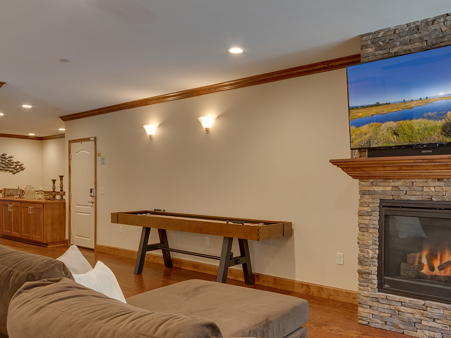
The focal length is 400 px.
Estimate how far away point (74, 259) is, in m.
1.677
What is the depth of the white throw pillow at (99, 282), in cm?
154.0
